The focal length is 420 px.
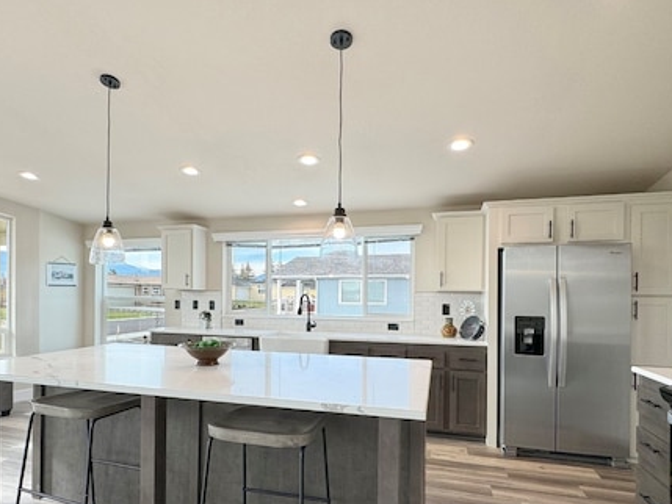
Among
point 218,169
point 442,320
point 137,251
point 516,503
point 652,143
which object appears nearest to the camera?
point 516,503

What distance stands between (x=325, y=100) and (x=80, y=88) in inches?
59.2

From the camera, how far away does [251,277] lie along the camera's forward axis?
542 cm

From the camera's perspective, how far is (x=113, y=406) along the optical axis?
75.9 inches

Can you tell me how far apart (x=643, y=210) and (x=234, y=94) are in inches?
132

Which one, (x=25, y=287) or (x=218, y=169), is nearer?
(x=218, y=169)

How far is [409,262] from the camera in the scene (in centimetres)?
493

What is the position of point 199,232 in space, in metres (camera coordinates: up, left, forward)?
(0.23, 1.73, 5.32)

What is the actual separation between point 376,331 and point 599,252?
230 cm

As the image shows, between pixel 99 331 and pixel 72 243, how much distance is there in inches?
50.6

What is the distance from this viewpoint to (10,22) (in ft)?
6.91

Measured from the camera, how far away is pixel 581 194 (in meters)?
4.30

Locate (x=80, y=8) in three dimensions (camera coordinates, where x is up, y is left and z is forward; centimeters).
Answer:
(110, 117, 200)

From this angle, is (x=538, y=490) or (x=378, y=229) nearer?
(x=538, y=490)

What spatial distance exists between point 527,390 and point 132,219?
5.18 m

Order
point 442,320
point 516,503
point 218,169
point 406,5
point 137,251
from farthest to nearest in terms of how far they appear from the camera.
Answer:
point 137,251, point 442,320, point 218,169, point 516,503, point 406,5

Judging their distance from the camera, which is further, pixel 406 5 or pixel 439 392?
pixel 439 392

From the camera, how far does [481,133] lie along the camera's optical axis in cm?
315

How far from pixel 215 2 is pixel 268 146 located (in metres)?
1.48

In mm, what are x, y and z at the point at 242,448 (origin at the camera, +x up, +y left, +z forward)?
(-1020, 488, 2071)

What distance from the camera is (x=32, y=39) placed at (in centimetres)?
222

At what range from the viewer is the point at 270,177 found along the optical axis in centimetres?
406

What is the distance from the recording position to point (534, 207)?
383cm
